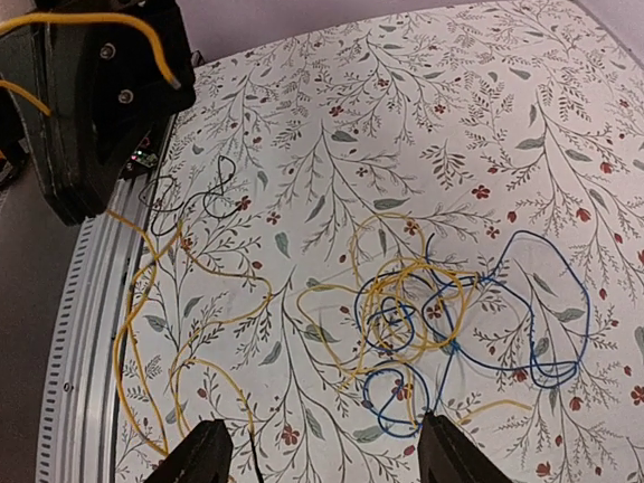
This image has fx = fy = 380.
**Is the point at (338, 332) more than 6.1 inches from where the picture was taken?**
Yes

**So how far away from us is the point at (253, 128) in this picture?**
18.8 inches, roughly.

**Depth reading at the point at (154, 0)?**
The camera is 4.9 inches from the point at (154, 0).

**What depth does the camera see the point at (376, 212) at?**
It's about 14.3 inches away.

